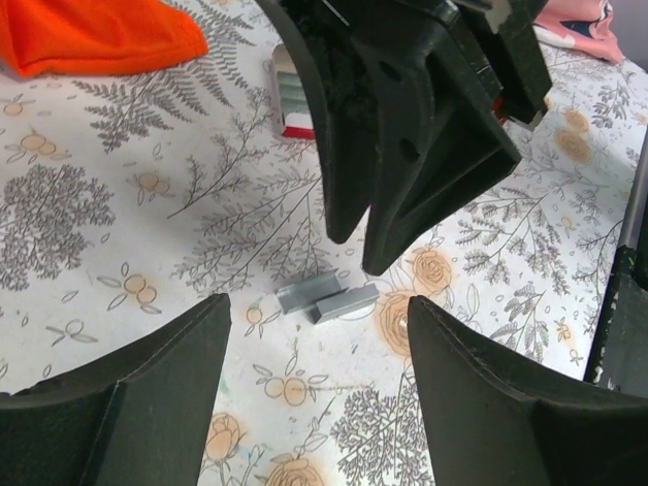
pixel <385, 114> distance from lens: 13.9 centimetres
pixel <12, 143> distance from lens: 22.5 centimetres
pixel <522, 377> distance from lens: 7.9 centimetres
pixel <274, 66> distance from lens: 30.7 centimetres
